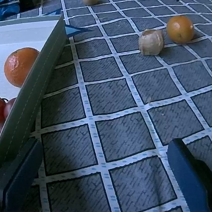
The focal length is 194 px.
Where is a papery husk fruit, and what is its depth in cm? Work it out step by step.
Location: (150, 42)
Endpoints: (151, 28), (151, 55)
Size in pixels = 55 − 28 = 27 px
Physical size ≈ 2.8 cm
Depth = focal length × physical size ÷ size in pixels = 194 × 2.8 ÷ 27 = 20.1 cm
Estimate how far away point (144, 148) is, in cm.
12.9
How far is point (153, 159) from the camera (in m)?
0.123
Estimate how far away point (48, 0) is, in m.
0.358
